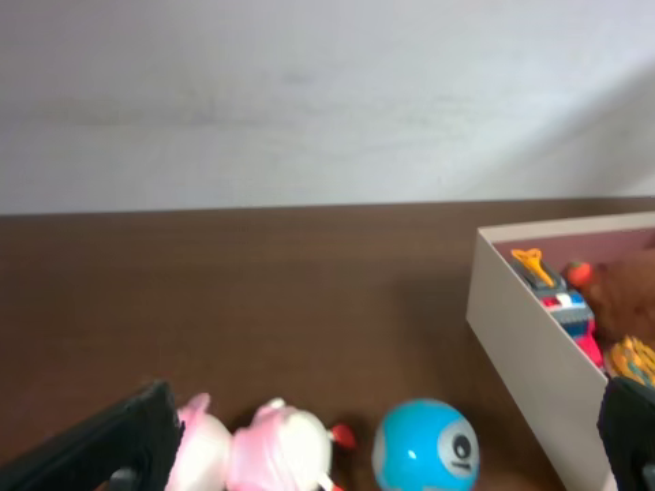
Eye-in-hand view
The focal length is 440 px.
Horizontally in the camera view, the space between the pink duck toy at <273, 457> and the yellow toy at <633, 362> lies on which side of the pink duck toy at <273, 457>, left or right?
right
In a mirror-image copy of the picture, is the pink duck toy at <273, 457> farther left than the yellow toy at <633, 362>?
no
